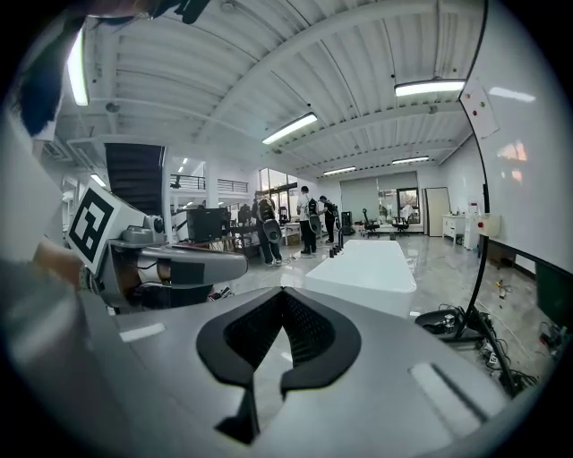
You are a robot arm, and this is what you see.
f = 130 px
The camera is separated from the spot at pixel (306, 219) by 3.09 m.
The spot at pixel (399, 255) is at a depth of 1.11 m.
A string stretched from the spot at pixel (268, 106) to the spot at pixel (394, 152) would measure 3.68 m.
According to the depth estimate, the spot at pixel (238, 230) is 2.98 m from the camera.
